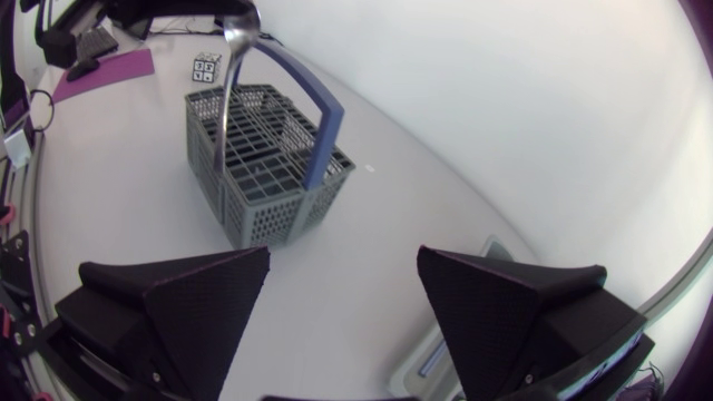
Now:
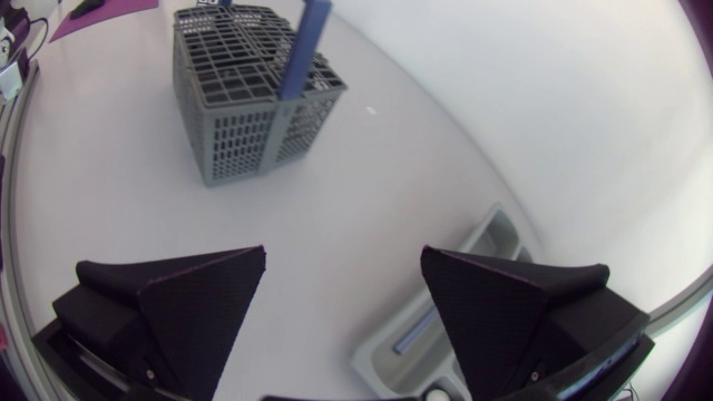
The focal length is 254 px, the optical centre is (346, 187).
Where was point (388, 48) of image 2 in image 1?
[375, 99]
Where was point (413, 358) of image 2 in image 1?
[436, 378]
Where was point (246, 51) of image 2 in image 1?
[265, 141]
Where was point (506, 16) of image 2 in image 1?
[482, 55]
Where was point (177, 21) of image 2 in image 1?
[189, 103]
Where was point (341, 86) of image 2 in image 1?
[350, 166]
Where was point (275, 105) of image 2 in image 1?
[302, 194]
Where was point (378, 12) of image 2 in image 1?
[362, 65]
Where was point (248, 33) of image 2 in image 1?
[261, 120]
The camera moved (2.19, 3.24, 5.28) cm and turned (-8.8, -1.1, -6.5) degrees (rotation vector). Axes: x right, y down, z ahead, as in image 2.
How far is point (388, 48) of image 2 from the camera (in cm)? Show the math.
In image 1: (375, 99)
Lens distortion: too large to triangulate
Depth ≈ 66.8 cm
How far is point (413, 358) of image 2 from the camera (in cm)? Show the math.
In image 1: (436, 378)
Lens distortion: too large to triangulate
Depth ≈ 24.1 cm
